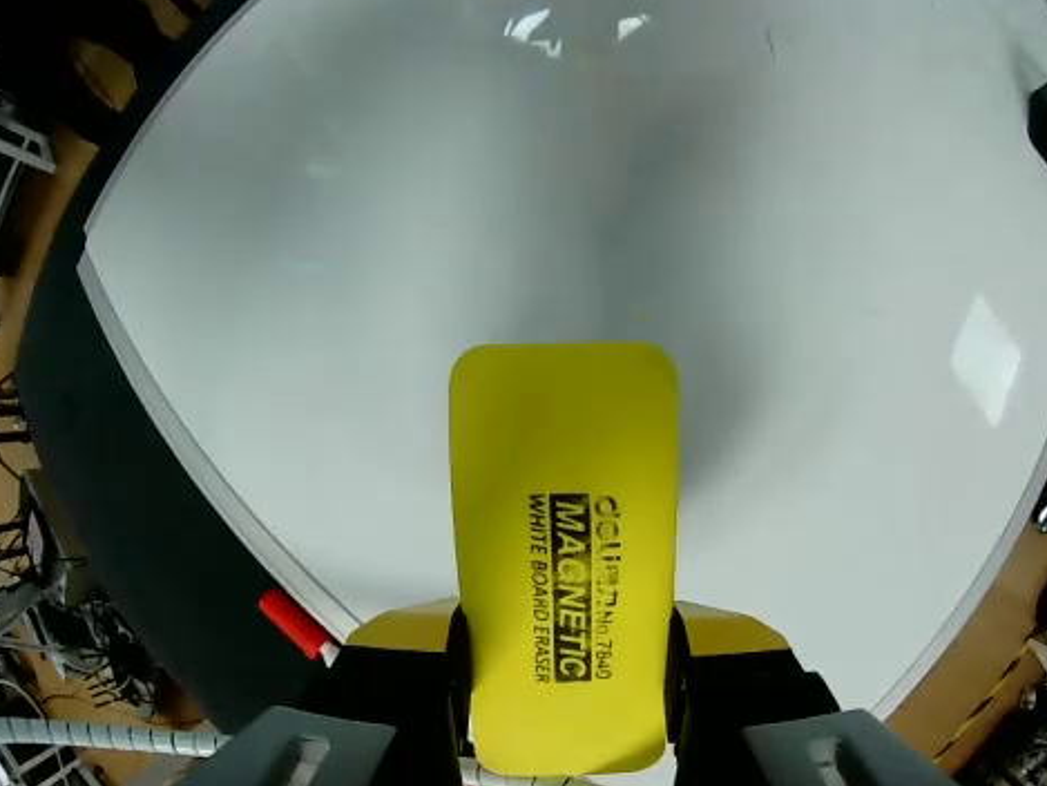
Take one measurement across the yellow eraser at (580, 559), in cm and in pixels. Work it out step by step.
Real span ≈ 4.3 cm
Edges: (458, 559), (673, 559)
Apparent span = 673 − 458 = 215 px
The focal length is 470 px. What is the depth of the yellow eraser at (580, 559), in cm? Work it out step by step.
Distance from the camera = focal length × real span / apparent span = 470 × 4.3 / 215 = 9.4 cm
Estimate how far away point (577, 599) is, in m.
0.088
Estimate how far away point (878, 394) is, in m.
0.165
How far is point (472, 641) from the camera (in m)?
0.088
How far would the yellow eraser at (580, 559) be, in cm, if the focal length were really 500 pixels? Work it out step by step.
Distance from the camera = focal length × real span / apparent span = 500 × 4.3 / 215 = 10.0 cm
